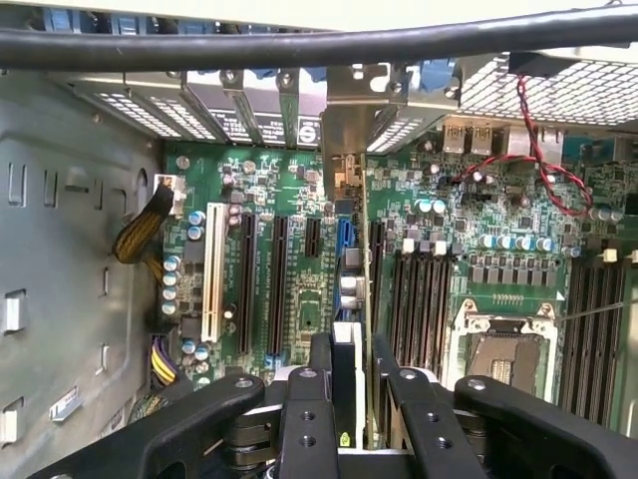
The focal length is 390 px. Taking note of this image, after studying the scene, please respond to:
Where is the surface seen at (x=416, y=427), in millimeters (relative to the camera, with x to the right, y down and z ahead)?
(21, 39, 82)

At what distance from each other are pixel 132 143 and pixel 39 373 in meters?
0.123

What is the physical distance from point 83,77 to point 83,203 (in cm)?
5.5

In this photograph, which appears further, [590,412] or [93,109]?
[590,412]

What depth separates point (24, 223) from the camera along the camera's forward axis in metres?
0.132

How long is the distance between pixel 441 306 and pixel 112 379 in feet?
0.658

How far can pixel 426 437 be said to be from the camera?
0.078 meters

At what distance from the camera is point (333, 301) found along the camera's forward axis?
0.257 metres

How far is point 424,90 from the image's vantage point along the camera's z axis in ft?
0.470

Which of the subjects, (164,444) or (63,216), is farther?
(63,216)

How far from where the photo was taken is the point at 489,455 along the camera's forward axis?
0.098 m

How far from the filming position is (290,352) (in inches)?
10.18

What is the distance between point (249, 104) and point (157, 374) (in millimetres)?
158

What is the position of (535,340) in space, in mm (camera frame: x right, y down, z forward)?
(149, 66, 266)

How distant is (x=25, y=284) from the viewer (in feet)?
0.442

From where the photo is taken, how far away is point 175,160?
0.248 m

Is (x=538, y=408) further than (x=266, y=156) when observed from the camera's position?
No
